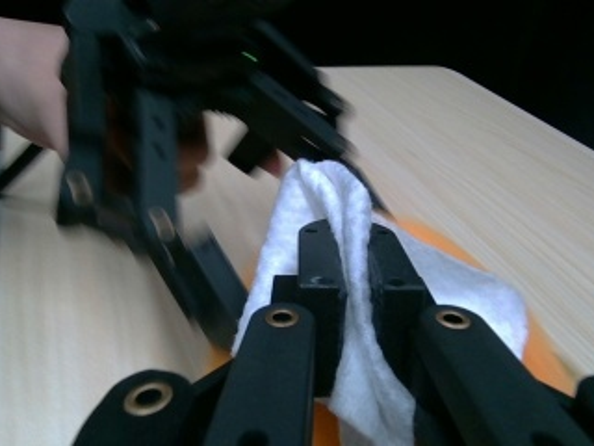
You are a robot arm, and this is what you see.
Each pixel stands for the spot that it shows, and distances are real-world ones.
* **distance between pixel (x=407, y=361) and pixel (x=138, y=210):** 3.2 inches
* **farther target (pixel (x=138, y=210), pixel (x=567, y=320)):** Pixel (x=567, y=320)
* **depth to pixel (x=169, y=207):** 4.6 inches
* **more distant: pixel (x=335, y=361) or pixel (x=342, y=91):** Pixel (x=342, y=91)
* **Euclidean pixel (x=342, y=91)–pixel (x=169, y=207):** 16.8 inches
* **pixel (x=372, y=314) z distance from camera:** 3.2 inches
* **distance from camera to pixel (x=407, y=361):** 2.9 inches
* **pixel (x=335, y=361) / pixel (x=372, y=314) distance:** 0.5 inches
